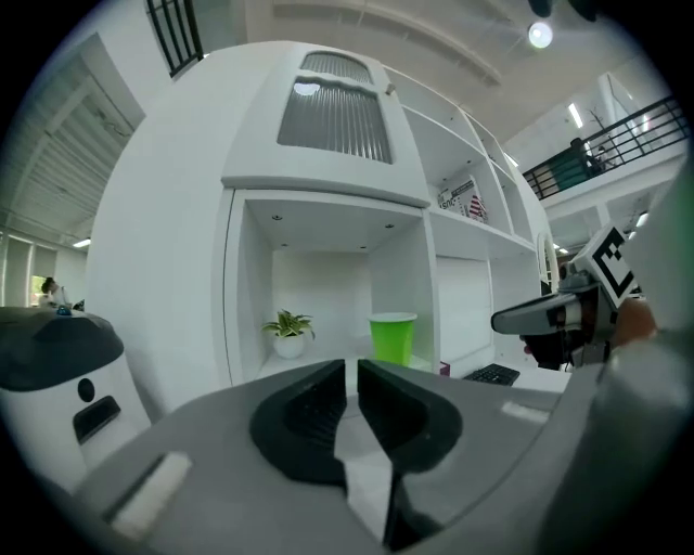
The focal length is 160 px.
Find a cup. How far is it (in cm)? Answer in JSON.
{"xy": [392, 338], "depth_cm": 20.1}
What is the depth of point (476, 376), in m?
0.47
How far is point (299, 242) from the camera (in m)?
0.33
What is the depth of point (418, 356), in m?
0.24
